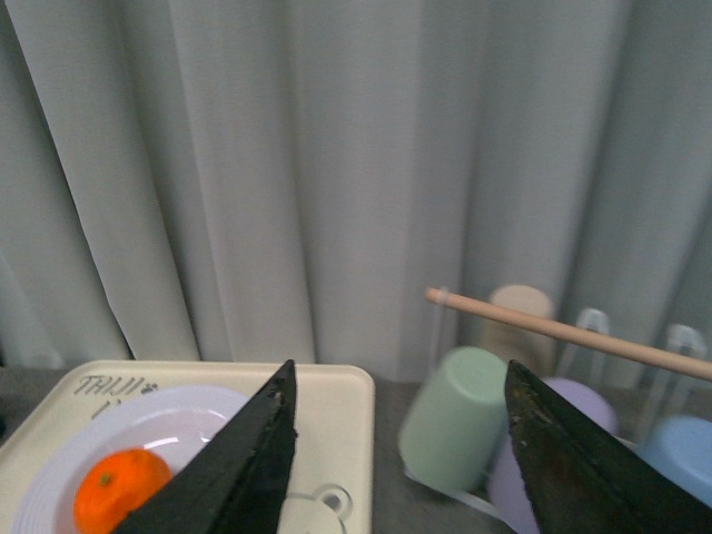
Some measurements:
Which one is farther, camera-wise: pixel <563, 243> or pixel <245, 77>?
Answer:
pixel <563, 243>
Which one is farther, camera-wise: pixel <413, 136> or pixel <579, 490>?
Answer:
pixel <413, 136>
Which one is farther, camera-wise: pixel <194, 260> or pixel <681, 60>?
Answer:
pixel <194, 260>
